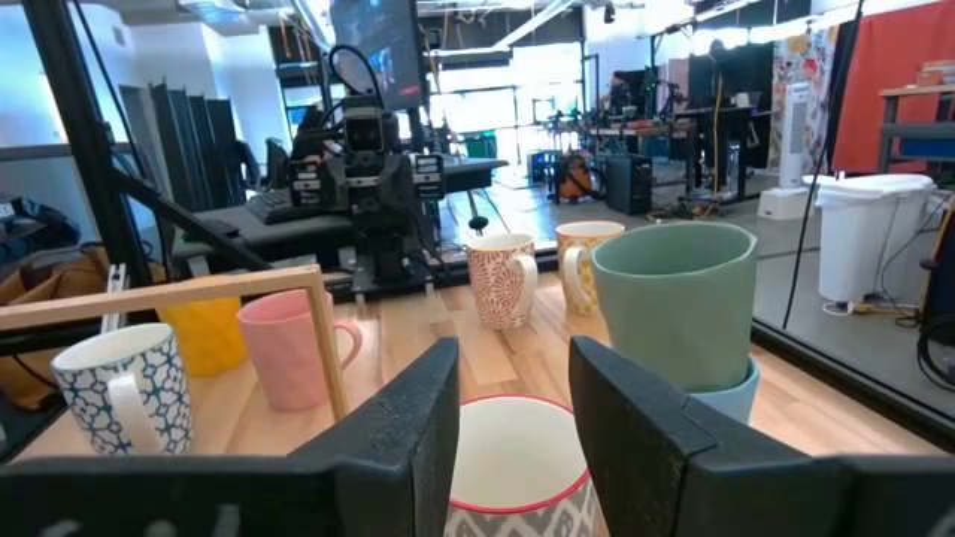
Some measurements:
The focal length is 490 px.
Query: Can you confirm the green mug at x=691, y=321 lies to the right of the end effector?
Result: Yes.
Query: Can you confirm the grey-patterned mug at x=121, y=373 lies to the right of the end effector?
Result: No.
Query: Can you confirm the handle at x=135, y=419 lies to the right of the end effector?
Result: No.
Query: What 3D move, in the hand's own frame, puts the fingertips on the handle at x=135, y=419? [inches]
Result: Left: 10.5 in, then down: 7.0 in, then forward: 8.1 in.
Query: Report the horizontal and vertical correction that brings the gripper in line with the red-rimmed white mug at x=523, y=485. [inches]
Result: Right: 0.4 in, then down: 3.9 in.
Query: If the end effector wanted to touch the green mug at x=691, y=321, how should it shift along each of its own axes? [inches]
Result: Right: 4.0 in, then down: 2.3 in, then forward: 5.2 in.
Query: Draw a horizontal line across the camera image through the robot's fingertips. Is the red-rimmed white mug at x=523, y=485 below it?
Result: Yes.
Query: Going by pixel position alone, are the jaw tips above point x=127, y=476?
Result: Yes.
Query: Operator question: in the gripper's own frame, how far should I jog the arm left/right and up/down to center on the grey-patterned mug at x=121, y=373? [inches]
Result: Left: 10.9 in, then down: 5.6 in.
